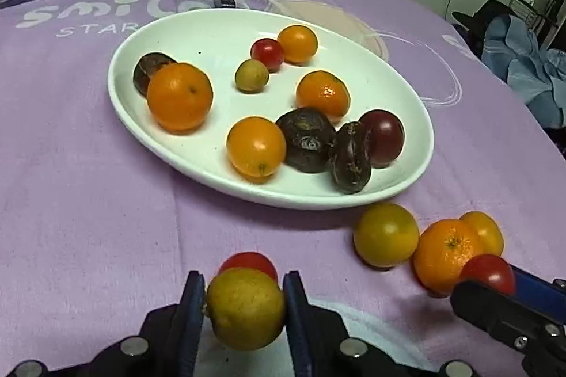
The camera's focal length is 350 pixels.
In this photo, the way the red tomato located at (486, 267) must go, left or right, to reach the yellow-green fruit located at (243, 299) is left.
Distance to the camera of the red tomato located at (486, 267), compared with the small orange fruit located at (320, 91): closer.
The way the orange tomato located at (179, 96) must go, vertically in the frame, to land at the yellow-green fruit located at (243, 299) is down.
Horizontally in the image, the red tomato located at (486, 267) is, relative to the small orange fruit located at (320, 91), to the right.
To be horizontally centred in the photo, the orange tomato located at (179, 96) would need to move right.
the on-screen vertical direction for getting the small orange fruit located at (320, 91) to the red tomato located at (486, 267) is down
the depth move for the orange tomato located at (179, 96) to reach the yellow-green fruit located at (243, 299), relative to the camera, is closer
